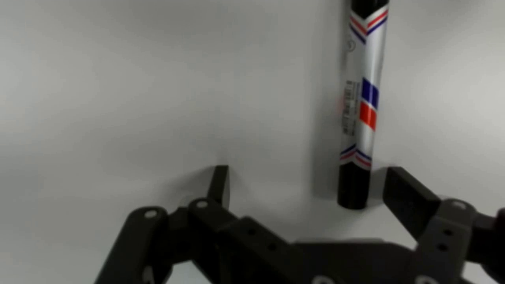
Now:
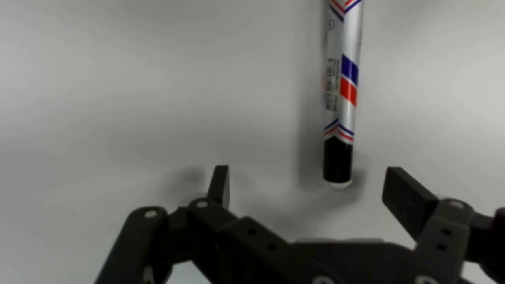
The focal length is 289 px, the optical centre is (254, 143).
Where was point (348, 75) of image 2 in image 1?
[369, 100]
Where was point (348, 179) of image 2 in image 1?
[365, 205]
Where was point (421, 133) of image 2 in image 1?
[441, 157]
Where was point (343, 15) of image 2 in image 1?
[365, 37]
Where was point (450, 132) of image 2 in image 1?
[472, 157]
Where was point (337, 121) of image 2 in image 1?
[355, 147]
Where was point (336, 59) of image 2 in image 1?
[356, 83]
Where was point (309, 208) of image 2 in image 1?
[321, 231]
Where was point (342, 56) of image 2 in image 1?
[363, 79]
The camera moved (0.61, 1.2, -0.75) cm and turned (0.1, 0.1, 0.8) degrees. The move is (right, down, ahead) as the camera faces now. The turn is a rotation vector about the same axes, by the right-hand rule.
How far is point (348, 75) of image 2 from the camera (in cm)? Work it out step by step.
In image 1: (369, 100)
Lens distortion: small
Corrected for the turn = (369, 100) rotated by (-0.1, -0.1, -0.8) degrees = (368, 99)
Disparity in y = 99 - 75 = 24 px
Pixels from centre = 99 - 143 = -44 px
Depth = (focal length * move down - pixels from centre * move ahead) / disparity = (289 * 1.2 - (-44) * (-0.75)) / 24 = (346.8 - 33) / 24 = 313.8 / 24 = 13.1 cm
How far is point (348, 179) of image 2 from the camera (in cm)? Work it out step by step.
In image 1: (365, 205)
Lens distortion: small
Corrected for the turn = (365, 205) rotated by (-0.1, -0.1, -0.8) degrees = (365, 204)
Disparity in y = 204 - 179 = 25 px
Pixels from centre = 204 - 143 = 61 px
Depth = (focal length * move down - pixels from centre * move ahead) / disparity = (289 * 1.2 - 61 * (-0.75)) / 25 = (346.8 - (-45.75)) / 25 = 392.55 / 25 = 15.7 cm
